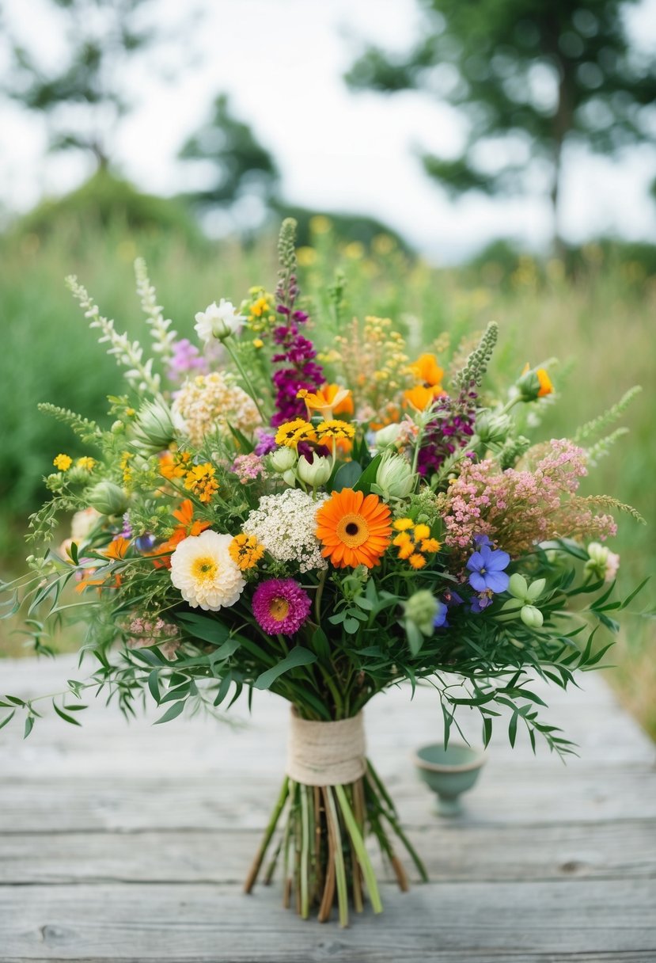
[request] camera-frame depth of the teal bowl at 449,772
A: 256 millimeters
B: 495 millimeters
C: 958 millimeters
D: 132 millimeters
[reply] C
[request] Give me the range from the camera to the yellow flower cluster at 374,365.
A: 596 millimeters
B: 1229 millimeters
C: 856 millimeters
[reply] C
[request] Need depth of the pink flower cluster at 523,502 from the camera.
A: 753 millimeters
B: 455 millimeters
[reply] A
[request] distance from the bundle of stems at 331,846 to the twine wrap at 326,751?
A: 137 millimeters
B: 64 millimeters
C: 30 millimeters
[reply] B
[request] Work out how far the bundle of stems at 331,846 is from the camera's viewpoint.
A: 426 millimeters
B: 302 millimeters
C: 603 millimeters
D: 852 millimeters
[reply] D
